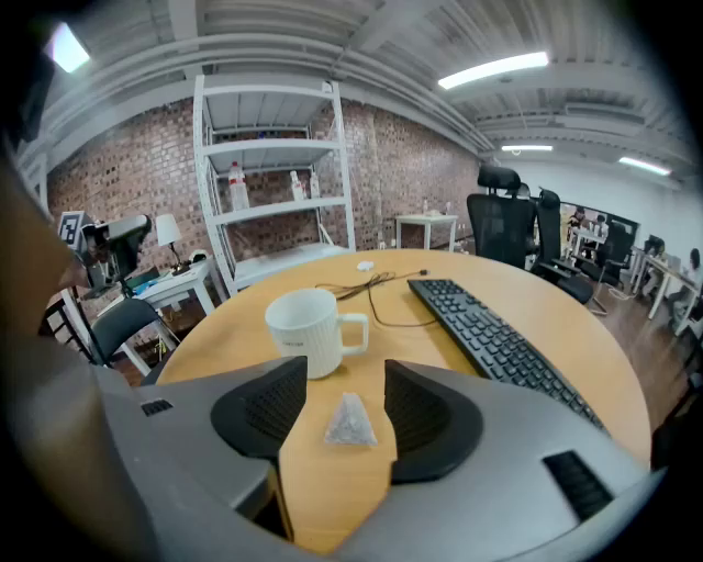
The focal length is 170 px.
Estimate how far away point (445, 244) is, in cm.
306.9
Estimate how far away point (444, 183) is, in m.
2.541
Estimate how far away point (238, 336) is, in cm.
28.5
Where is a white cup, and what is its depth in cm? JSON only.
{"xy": [309, 329], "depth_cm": 15.9}
